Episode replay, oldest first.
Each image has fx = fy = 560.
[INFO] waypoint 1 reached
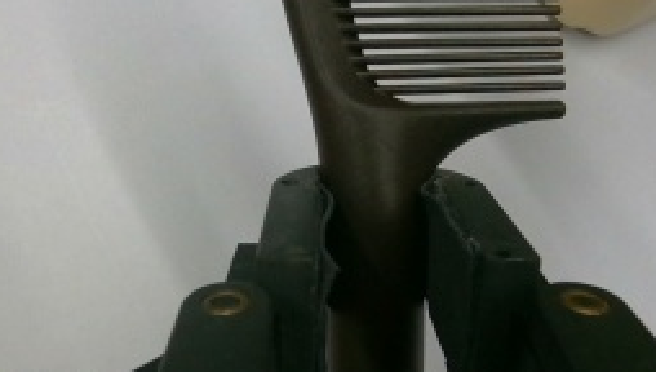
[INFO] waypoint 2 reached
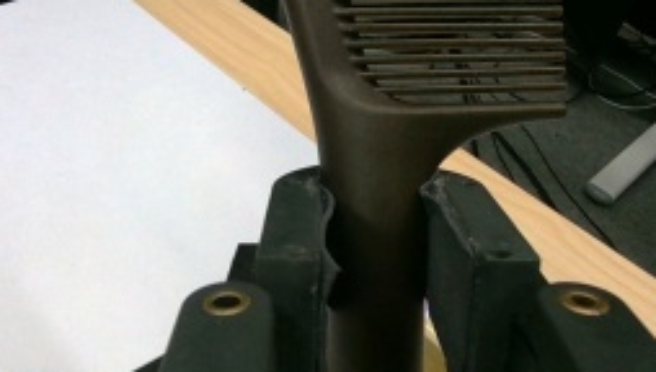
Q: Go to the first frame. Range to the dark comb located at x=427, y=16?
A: 8.2 cm.
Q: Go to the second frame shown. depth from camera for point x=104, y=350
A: 25.7 cm.
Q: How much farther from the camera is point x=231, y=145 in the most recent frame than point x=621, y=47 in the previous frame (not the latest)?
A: 14.6 cm.
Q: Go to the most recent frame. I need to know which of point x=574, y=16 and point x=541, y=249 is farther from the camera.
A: Point x=574, y=16.
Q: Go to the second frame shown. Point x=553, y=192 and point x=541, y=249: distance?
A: 100.8 cm.
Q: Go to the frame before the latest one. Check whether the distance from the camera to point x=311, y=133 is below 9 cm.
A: No.
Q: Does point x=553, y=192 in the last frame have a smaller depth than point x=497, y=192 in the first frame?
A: No.
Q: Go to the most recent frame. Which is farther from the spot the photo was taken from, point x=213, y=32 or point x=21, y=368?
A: Point x=213, y=32.
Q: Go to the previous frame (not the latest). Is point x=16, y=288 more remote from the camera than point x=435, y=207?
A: Yes.
